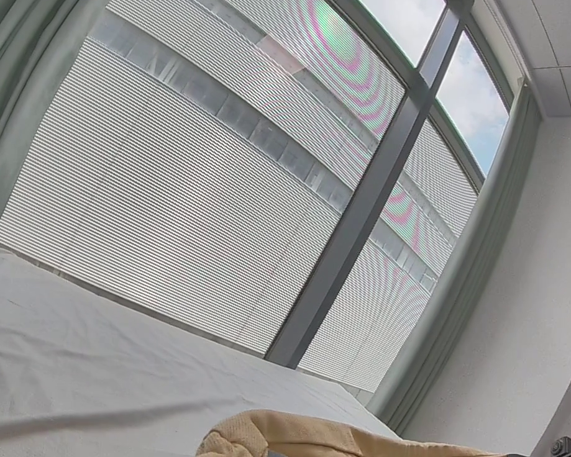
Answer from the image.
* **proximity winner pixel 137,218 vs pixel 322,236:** pixel 137,218
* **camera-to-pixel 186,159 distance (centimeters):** 114
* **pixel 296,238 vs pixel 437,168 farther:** pixel 437,168
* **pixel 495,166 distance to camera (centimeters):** 199
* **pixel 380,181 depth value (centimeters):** 156
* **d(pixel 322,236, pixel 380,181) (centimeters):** 39
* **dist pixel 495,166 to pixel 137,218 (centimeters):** 216
